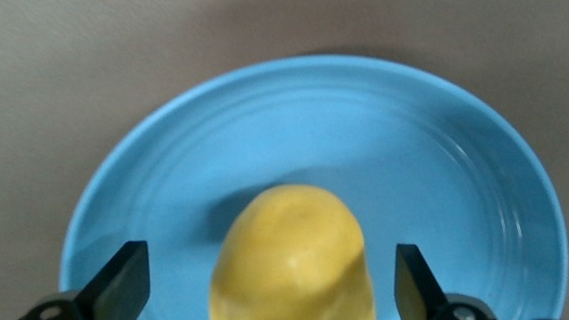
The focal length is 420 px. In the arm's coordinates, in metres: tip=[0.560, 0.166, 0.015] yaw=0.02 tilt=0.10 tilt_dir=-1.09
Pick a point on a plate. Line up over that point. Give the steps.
Plate: at (432, 171)
Spot straight below the gripper: (276, 253)
Gap right in the picture ≈ 0.066 m
Gap up in the picture ≈ 0.027 m
Picture right, in the arm's axes = (cos(yaw), sin(yaw)) = (cos(0.02), sin(0.02)) = (1.000, 0.020)
Picture up, in the arm's axes = (-sin(yaw), cos(yaw)) = (-0.020, 1.000)
Move = gap right * picture right + gap up * picture up = 0.066 * (1.000, 0.020) + 0.027 * (-0.020, 1.000) = (0.065, 0.028) m
Target = tip + move = (0.560, 0.166) + (0.065, 0.028) = (0.625, 0.194) m
Distance to move = sqrt(0.065^2 + 0.028^2) = 0.071 m
Already lined up (within 0.02 m)? 0.071 >= 0.02, so no
